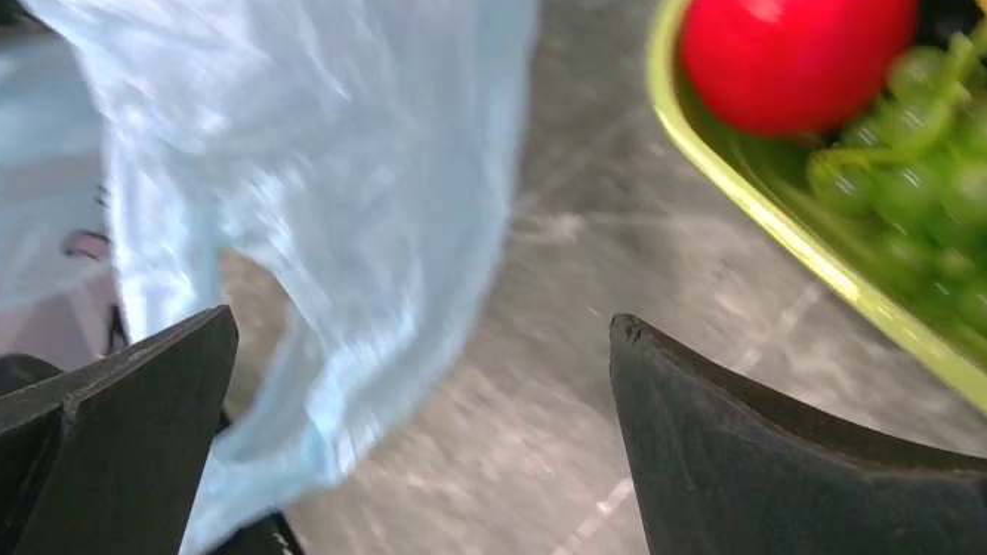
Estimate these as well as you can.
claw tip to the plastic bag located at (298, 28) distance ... 10 cm
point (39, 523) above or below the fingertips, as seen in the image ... Below
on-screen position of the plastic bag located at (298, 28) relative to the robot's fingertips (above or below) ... Above
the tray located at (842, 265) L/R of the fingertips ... Right
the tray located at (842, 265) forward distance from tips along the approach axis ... 5 cm
